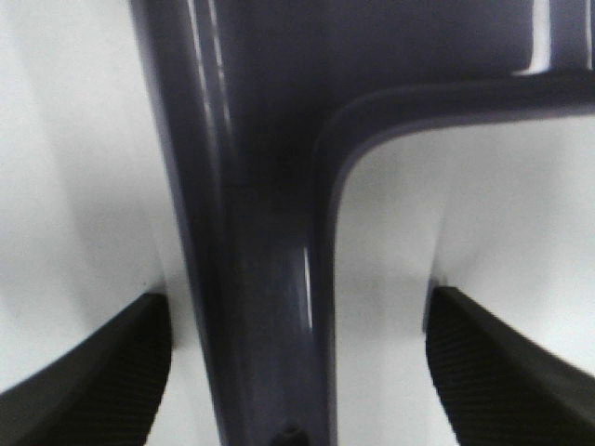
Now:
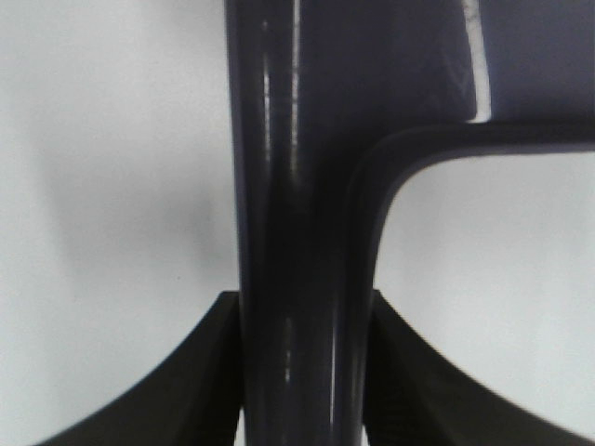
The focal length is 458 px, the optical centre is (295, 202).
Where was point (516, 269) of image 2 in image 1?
[591, 261]
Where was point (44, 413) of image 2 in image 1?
out of view
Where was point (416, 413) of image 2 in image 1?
on the gripper
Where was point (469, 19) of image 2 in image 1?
out of view
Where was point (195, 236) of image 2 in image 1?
[159, 238]
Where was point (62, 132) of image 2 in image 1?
out of view
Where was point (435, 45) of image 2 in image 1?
out of view
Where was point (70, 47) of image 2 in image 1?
out of view
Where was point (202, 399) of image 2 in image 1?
on the gripper
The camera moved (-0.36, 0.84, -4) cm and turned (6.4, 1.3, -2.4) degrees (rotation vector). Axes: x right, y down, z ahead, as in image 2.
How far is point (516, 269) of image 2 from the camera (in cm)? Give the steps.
Same point in image 1: (591, 261)
Lens distortion: small
With the camera's turn undone = (591, 261) rotated by (-6.4, -1.3, 2.4) degrees = (579, 325)
Shift in x = 579 - 516 = 63 px
Pixels from centre = 579 - 295 = 284 px
Depth = (focal length × move right - pixels from centre × move ahead) / shift = (458 × (-0.36) - 284 × (-4)) / 63 = (-164.88 - (-1136)) / 63 = 971.12 / 63 = 15.4 cm
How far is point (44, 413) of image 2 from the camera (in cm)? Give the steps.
Same point in image 1: out of view, so can't triangulate
Depth by eye ≈ 16.8 cm
